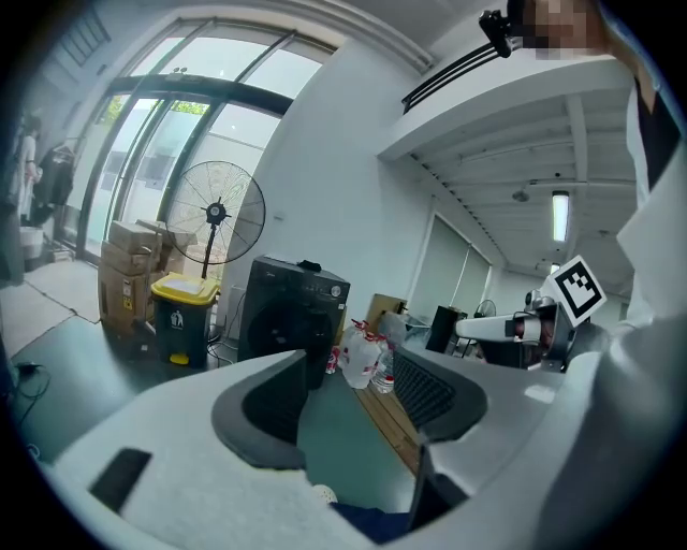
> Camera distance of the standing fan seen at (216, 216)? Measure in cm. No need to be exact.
99
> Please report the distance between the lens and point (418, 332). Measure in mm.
1796
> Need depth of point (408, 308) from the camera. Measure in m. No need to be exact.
2.43
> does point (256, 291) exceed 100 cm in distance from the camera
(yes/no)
No
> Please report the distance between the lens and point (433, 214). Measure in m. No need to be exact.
2.31
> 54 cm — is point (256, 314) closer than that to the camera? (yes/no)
No
